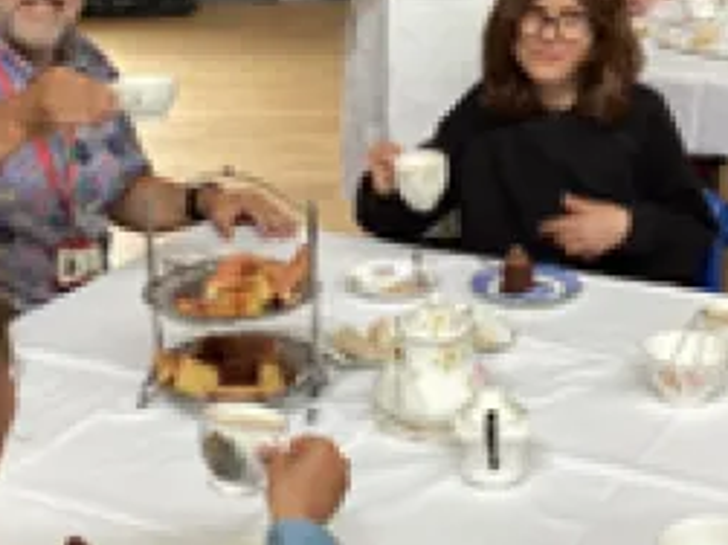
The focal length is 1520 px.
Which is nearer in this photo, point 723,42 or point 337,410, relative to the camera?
point 337,410

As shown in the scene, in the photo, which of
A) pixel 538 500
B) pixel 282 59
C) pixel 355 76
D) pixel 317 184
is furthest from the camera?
pixel 282 59

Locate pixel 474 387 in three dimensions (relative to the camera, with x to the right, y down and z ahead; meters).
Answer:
(0.13, 0.14, 1.82)

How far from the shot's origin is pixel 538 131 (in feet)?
8.53

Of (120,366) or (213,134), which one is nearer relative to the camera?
(120,366)

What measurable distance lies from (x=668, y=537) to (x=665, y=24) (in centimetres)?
274

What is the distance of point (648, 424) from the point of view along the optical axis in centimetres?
181

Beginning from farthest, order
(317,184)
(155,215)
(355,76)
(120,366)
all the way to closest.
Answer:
(317,184) → (355,76) → (155,215) → (120,366)

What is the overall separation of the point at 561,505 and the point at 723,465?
0.21 meters

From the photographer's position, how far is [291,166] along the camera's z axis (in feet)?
18.0

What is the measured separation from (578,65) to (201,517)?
1.24m

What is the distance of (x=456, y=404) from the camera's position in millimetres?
1785

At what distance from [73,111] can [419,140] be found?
50.2 inches

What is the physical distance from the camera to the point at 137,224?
99.5 inches

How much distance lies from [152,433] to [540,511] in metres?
0.49

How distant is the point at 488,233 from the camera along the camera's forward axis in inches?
103

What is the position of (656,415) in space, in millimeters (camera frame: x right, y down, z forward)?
(353, 173, 1837)

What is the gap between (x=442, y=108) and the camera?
127 inches

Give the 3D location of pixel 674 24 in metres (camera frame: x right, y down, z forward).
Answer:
(0.81, -0.65, 3.99)

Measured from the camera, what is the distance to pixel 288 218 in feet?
8.00

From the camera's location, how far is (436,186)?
7.75 feet

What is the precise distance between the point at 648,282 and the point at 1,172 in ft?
3.38

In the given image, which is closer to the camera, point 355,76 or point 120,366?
point 120,366
